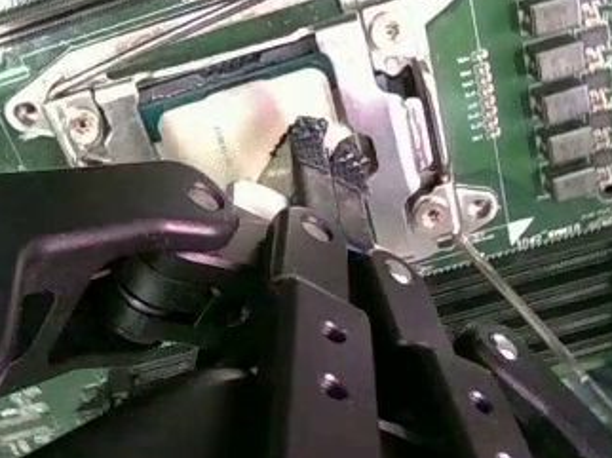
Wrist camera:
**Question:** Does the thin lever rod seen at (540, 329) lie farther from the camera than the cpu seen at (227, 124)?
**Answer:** yes

